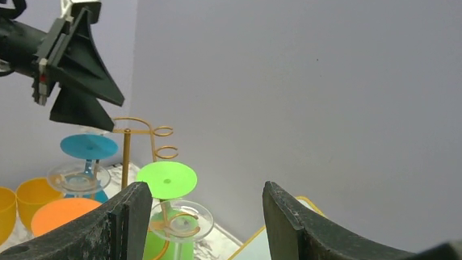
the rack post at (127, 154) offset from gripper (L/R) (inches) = left: 5.6
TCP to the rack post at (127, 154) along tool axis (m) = 0.253
